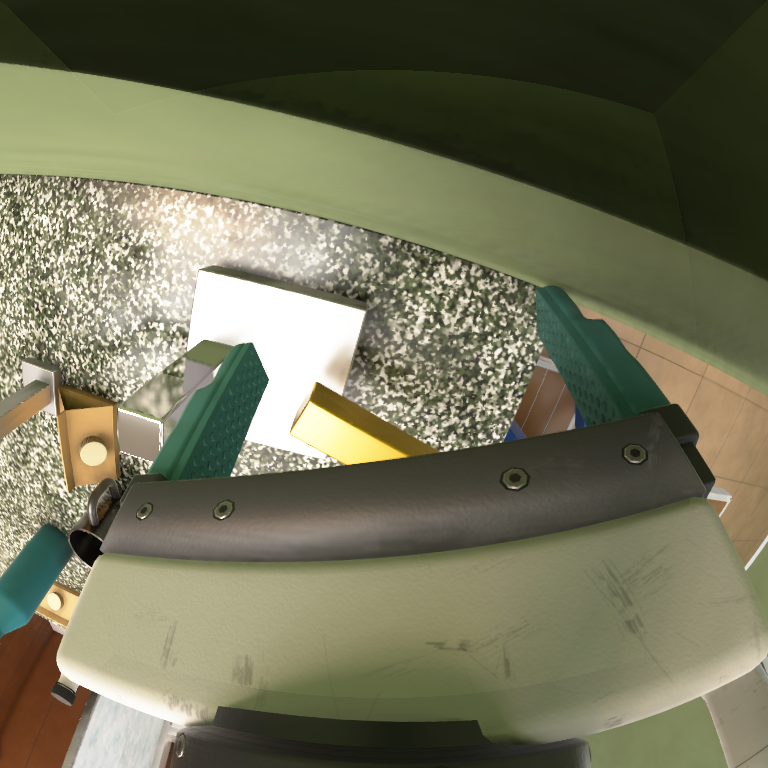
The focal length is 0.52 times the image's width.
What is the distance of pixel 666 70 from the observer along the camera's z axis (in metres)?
0.089

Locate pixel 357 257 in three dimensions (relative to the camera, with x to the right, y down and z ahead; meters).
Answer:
(-0.022, -0.105, 0.320)

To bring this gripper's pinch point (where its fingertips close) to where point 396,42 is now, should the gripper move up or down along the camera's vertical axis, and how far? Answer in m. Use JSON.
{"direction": "up", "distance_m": 0.152}

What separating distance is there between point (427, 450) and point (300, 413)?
3.87 inches

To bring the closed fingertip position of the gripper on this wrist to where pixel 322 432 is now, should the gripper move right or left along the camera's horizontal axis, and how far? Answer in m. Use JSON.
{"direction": "left", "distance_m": 0.043}

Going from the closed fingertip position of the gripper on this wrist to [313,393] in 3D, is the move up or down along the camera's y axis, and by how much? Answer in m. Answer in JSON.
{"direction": "down", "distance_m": 0.025}

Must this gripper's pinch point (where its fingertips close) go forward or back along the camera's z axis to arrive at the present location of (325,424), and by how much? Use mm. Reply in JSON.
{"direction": "forward", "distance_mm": 101}

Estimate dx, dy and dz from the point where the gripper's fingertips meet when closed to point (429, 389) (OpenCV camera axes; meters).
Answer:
(0.038, 0.024, 0.215)

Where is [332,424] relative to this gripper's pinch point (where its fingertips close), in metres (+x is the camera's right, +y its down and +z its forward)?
(-0.036, 0.045, 0.101)

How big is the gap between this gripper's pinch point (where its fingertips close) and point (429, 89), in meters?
0.175

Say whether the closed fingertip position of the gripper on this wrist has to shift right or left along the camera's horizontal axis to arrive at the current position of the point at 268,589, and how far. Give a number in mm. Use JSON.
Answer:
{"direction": "left", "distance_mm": 20}

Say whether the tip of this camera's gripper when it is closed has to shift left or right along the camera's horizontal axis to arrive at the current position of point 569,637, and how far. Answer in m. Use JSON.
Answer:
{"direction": "right", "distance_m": 0.018}

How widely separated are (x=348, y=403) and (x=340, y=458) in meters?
0.039

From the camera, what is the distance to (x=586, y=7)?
78 millimetres

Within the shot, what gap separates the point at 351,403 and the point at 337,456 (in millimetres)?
40

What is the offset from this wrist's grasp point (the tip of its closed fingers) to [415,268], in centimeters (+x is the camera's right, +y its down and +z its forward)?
(2.3, -7.8, 17.4)

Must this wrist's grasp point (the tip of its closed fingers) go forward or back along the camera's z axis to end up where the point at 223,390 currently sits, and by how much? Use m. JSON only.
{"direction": "back", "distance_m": 0.024}

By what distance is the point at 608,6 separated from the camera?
7.2 centimetres

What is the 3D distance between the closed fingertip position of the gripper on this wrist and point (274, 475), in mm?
91

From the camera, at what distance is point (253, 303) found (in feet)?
0.969
